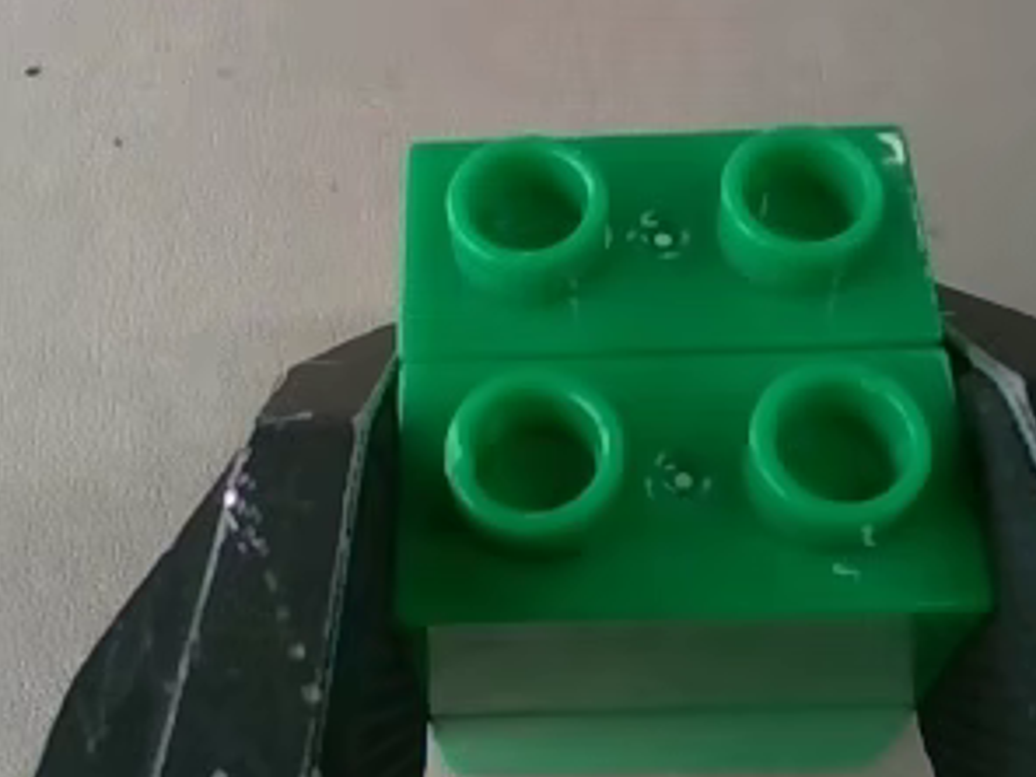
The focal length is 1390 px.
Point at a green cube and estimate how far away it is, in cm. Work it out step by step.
Pixel: (673, 439)
Edge pixels: (400, 459), (967, 443)
Apparent span = √((967 - 400)² + (459 - 443)²) = 567 px
Physical span ≈ 3.3 cm
Distance from the camera = focal length · physical span / apparent span = 1390 · 3.3 / 567 = 8.1 cm
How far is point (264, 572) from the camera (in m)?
0.069
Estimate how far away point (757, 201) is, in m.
0.088
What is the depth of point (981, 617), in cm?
7.5
